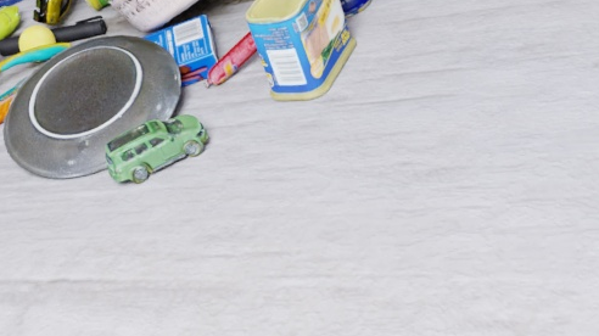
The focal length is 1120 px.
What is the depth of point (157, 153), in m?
0.94
